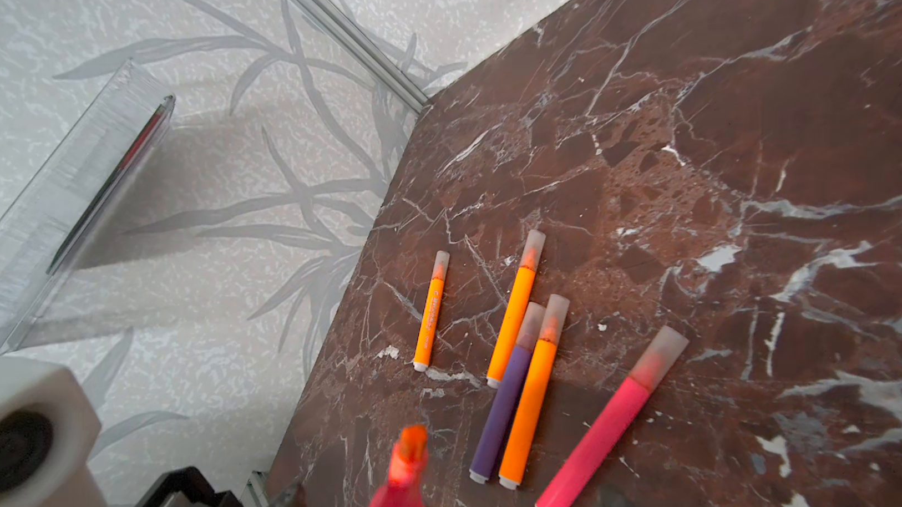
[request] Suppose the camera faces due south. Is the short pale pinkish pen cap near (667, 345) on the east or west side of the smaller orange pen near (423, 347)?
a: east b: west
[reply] b
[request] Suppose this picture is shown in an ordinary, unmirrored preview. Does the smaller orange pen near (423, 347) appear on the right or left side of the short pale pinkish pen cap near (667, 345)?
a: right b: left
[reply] b
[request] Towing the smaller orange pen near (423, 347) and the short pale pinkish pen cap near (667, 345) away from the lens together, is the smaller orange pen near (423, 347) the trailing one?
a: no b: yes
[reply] a
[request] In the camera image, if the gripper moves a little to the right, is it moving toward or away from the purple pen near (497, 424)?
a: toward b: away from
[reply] a
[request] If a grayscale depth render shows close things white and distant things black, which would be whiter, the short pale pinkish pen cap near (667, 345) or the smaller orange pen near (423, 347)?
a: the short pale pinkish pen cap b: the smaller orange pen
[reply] a
